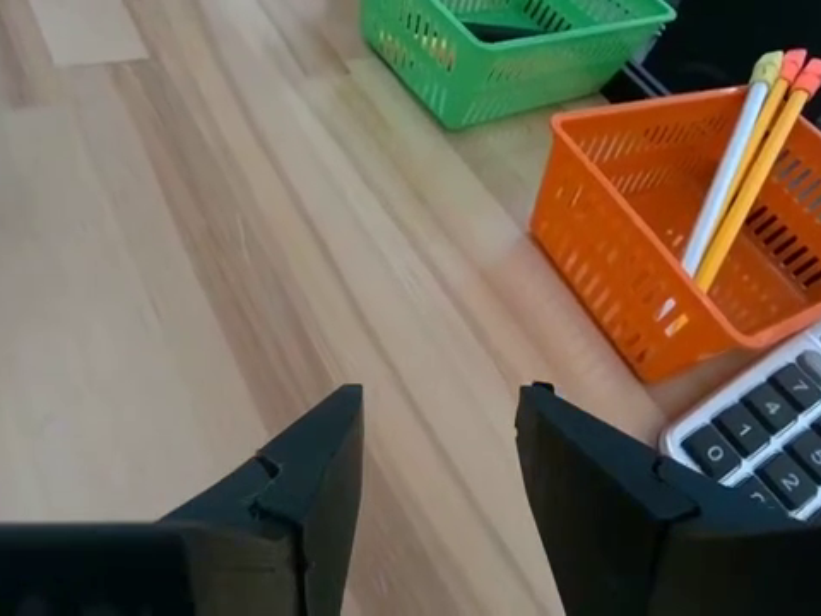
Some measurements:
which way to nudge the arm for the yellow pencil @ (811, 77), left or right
Right, I think.
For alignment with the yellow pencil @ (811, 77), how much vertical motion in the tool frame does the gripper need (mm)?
I'd say 67mm up.
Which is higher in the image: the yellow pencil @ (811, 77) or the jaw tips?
In the image, the yellow pencil @ (811, 77) appears higher than the jaw tips.
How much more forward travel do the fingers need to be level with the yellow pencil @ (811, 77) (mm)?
193mm forward.
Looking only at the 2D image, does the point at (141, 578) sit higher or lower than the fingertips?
In the 2D image, the point at (141, 578) appears lower than the fingertips.
